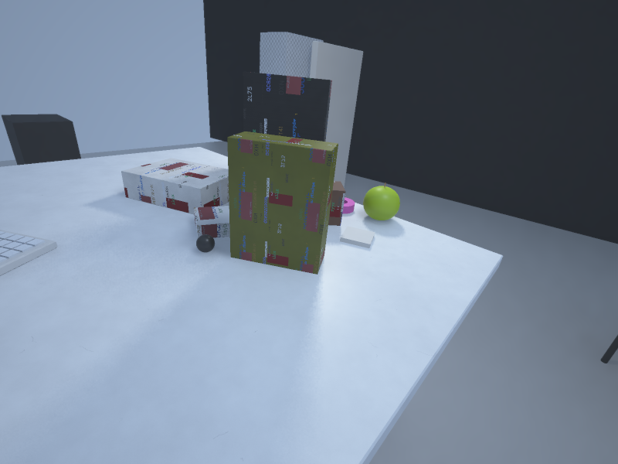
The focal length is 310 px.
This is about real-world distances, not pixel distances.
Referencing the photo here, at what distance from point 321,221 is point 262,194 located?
0.10 metres

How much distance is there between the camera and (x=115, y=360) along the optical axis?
0.33 metres

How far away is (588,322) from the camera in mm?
1886

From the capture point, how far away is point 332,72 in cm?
255.3

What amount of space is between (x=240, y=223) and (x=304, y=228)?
0.10 m

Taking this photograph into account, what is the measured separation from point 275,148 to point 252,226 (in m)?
0.13

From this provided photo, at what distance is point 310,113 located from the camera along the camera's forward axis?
0.72 meters

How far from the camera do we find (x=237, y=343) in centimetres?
36.6

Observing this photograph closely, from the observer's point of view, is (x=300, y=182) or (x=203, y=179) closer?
(x=300, y=182)

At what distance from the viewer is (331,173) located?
0.46 metres

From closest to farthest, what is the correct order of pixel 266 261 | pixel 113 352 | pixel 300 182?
1. pixel 113 352
2. pixel 300 182
3. pixel 266 261

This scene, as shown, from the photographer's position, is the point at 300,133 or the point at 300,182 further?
the point at 300,133

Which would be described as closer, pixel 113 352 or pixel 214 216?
pixel 113 352

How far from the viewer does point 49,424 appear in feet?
0.88

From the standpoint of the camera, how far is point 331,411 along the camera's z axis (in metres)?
0.30

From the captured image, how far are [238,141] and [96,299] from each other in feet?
0.93

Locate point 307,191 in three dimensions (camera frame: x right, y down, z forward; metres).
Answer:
(-0.003, -0.058, 0.453)

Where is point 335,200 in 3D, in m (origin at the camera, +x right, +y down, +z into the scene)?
(0.056, -0.066, 0.660)

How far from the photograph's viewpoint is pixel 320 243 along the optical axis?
0.48 meters

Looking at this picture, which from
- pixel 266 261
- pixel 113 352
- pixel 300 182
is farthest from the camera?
pixel 266 261

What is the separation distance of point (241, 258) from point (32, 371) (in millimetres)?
285

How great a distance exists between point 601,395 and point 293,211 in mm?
1819

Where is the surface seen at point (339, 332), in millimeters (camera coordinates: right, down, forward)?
(39, 126, 397)
